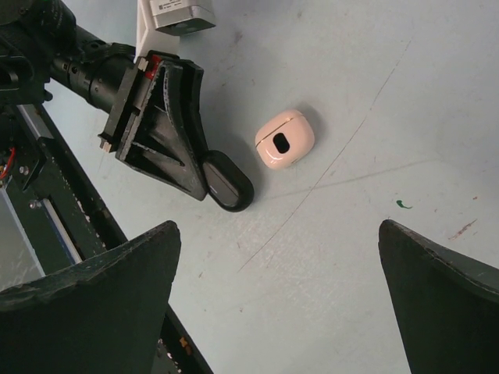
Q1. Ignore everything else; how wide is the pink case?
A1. 2.1 in.

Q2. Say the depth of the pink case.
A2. 11.5 in.

